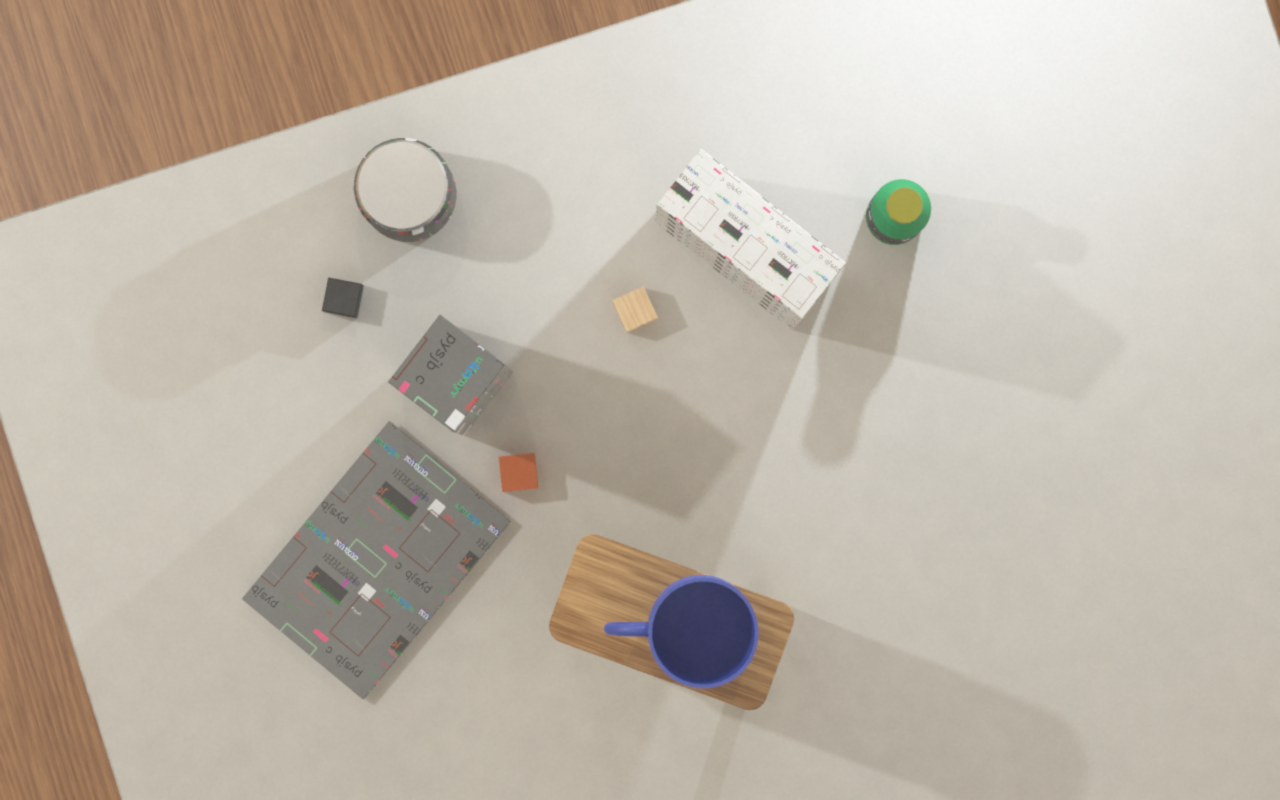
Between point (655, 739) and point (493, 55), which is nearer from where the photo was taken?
point (655, 739)

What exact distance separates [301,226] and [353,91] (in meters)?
0.75

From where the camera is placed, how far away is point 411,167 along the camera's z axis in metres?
3.45

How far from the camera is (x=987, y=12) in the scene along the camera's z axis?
3562mm

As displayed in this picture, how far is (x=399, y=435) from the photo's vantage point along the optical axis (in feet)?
11.61

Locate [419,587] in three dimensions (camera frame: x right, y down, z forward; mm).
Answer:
(-194, 165, 3536)

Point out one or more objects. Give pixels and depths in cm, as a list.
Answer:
- mug (698,631): 339.2 cm
- box (450,376): 333.6 cm

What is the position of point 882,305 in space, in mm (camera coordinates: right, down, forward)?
(214, -84, 3556)

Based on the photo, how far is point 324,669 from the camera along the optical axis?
11.642 ft

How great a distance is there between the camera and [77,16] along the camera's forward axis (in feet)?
14.08

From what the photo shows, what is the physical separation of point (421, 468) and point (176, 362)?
237mm

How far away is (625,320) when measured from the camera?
11.566 ft

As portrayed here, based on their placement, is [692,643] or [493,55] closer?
[692,643]

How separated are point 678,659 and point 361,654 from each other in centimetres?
31.2

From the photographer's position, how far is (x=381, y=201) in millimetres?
3448

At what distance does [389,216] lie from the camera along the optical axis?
3.45 m

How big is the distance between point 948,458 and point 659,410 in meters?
0.26
